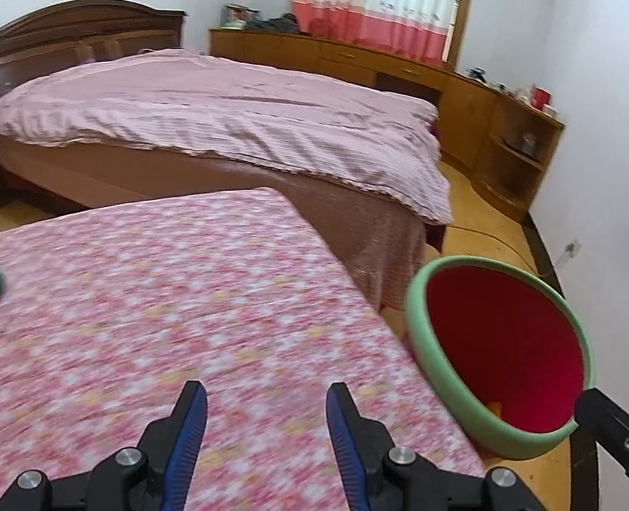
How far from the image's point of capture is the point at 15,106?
107.9cm

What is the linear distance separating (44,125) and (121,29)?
147.4 centimetres

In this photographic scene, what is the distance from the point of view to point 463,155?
2.674 metres

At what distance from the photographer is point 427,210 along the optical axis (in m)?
0.796

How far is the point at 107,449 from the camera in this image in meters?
0.164

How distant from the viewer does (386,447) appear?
79 millimetres

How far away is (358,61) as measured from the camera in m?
2.736

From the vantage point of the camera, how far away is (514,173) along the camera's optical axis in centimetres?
223.6

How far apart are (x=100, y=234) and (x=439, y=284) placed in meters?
0.390

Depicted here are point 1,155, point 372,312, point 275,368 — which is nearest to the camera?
point 275,368

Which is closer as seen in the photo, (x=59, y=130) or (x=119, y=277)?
(x=119, y=277)

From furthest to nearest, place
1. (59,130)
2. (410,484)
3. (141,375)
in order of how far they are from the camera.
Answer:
1. (59,130)
2. (141,375)
3. (410,484)

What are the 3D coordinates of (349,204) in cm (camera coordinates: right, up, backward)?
(8.4, 12.2, -81.7)

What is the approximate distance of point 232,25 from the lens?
9.694ft

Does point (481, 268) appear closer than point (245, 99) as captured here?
Yes

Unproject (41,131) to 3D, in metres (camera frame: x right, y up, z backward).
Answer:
(-1.045, 0.546, -1.004)

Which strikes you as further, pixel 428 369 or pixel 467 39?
pixel 467 39

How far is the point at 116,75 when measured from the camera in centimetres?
149.1

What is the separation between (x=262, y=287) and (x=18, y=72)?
2.124 m

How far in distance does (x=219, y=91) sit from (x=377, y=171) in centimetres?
92.5

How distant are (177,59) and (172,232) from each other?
2.314 metres

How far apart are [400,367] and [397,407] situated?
3.8cm

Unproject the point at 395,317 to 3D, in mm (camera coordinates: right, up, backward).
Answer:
(245, -181, -1018)
